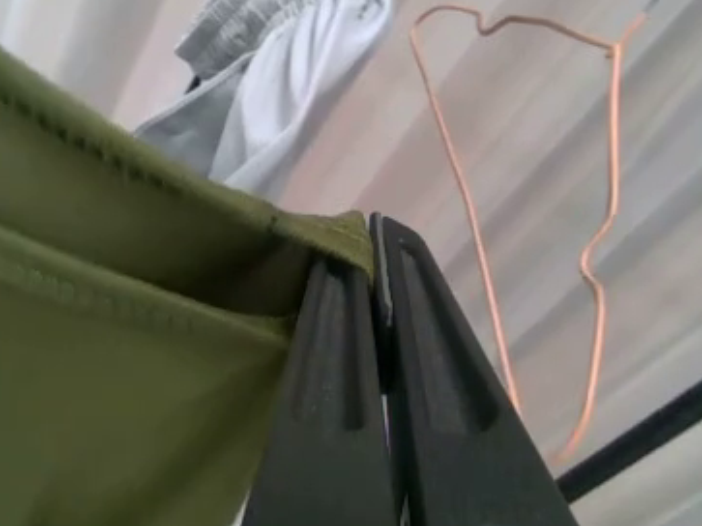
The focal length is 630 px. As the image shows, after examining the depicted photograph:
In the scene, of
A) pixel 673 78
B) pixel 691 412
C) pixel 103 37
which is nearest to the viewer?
pixel 691 412

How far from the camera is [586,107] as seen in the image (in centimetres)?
97.2

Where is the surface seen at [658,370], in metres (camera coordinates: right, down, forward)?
(0.515, 0.180, 1.086)

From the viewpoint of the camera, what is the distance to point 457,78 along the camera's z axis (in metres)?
1.029

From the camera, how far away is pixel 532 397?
3.887 ft

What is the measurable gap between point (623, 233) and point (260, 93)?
2.773 ft

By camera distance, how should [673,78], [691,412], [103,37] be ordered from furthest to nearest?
1. [103,37]
2. [673,78]
3. [691,412]

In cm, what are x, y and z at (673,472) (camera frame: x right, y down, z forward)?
(57.0, 37.2, 114.6)

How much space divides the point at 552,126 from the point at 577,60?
0.338ft

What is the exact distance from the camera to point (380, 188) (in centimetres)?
115.9

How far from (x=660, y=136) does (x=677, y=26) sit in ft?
0.510

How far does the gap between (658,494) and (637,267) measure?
445mm

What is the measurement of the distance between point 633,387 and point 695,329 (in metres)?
0.148

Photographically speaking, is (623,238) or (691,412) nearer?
(691,412)

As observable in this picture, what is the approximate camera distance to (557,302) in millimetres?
1102

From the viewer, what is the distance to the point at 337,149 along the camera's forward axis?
116.1 centimetres

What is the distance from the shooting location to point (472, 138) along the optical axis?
1.057 meters

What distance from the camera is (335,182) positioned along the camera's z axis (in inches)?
46.92

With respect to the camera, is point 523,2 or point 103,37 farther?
point 103,37

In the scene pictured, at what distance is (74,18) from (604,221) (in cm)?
105.7

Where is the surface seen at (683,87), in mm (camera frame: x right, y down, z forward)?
(472, -250, 915)

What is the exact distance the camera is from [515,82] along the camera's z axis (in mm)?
998
